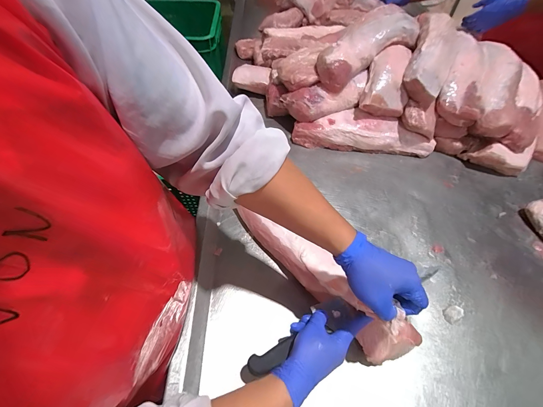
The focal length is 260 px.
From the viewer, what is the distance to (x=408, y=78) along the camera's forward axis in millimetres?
722

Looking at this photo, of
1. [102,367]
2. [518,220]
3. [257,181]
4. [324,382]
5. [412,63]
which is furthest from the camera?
[412,63]

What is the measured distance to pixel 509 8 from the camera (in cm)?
100.6

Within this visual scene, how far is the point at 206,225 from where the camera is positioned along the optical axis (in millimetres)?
589

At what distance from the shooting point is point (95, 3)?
192 mm

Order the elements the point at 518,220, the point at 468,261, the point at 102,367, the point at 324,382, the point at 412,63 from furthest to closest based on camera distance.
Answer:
1. the point at 412,63
2. the point at 518,220
3. the point at 468,261
4. the point at 324,382
5. the point at 102,367

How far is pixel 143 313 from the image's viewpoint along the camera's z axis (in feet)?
0.840

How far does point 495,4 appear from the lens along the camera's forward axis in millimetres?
1002

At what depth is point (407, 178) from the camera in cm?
75.5

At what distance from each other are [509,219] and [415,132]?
336mm

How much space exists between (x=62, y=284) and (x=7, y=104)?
0.121m

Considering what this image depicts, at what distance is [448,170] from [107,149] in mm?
895

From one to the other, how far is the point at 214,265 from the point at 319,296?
225mm

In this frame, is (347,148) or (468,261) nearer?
(468,261)

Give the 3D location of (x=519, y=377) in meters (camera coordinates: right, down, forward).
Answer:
(0.429, 0.301, 0.445)

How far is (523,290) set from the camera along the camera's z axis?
55.0 cm

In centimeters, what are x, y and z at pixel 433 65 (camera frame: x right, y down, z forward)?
(49.8, -42.4, 79.4)

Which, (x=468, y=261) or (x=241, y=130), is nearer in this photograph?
(x=241, y=130)

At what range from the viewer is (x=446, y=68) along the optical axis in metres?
0.798

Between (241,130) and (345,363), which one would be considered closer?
(241,130)

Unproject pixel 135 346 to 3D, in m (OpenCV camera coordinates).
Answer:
(-0.129, 0.137, 0.246)

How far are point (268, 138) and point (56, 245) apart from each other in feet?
0.744

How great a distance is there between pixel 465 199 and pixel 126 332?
833 millimetres
